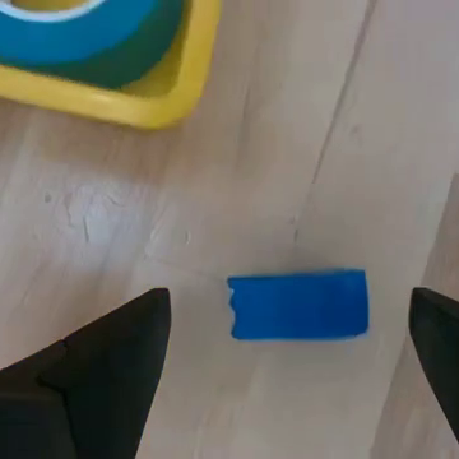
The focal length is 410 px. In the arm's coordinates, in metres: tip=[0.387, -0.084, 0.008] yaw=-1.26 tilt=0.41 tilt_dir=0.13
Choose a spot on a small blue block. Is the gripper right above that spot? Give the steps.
Small blue block: pixel (307, 305)
Spot straight below the gripper: (293, 305)
Gap right in the image ≈ 0.003 m
Gap up in the image ≈ 0.000 m
Image right, in the arm's axes = (cos(yaw), sin(yaw)) = (cos(-1.26), sin(-1.26)) = (0.306, -0.952)
Image up, in the arm's axes = (-sin(yaw), cos(yaw)) = (0.952, 0.306)
Move = gap right · image right + gap up · image up = 0.003 · (0.306, -0.952) + 0.000 · (0.952, 0.306) = (0.001, -0.003) m
Goal = tip + move = (0.387, -0.084) + (0.001, -0.003) = (0.388, -0.087) m
Length of the move = √(0.001² + (-0.003)²) = 0.003 m
Lined up (within 0.02 m)? 0.003 < 0.02, so yes
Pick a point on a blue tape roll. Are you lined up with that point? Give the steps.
Blue tape roll: pixel (94, 43)
Spot straight below the gripper: (293, 305)
Gap right in the image ≈ -0.050 m
Gap up in the image ≈ 0.064 m
Image right, in the arm's axes = (cos(yaw), sin(yaw)) = (cos(-1.26), sin(-1.26)) = (0.306, -0.952)
Image up, in the arm's axes = (-sin(yaw), cos(yaw)) = (0.952, 0.306)
Move = gap right · image right + gap up · image up = -0.050 · (0.306, -0.952) + 0.064 · (0.952, 0.306) = (0.046, 0.067) m
Goal = tip + move = (0.387, -0.084) + (0.046, 0.067) = (0.433, -0.017) m
Length of the move = √(0.046² + 0.067²) = 0.081 m
Lined up (within 0.02 m)? 0.081 ≥ 0.02, so no
